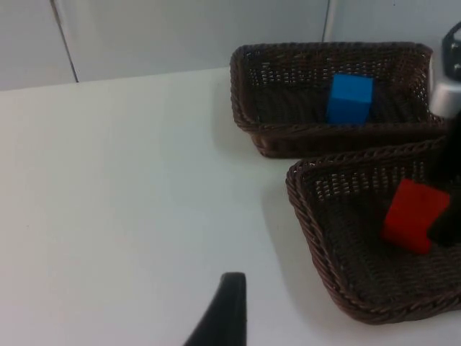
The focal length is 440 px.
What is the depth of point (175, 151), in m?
0.588
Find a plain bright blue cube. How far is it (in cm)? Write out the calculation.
Location: (350, 99)
Endpoints: (328, 98), (371, 102)
Size in pixels = √((371 - 328)² + (102 - 98)²) = 43 px
Real size ≈ 5.2 cm
Depth = focal length · real size / size in pixels = 440 · 5.2 / 43 = 53.2 cm
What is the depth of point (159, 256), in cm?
47.6
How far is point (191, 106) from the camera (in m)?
0.656
